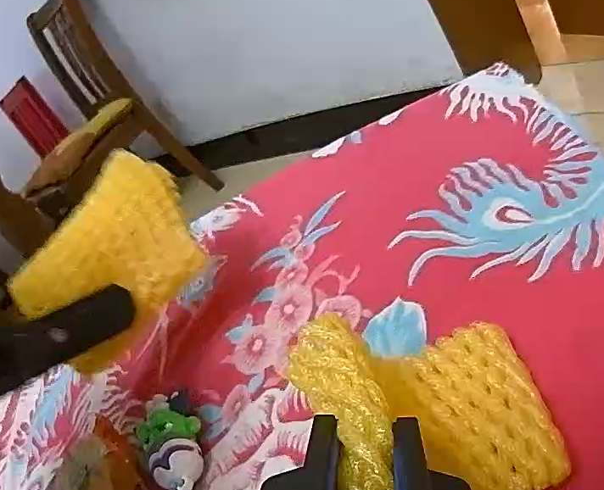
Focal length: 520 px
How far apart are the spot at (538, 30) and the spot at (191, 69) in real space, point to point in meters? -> 1.07 m.
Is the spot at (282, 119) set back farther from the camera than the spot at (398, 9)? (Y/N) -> Y.
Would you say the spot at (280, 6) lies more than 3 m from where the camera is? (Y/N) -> N.
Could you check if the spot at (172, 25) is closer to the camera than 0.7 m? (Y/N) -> N.
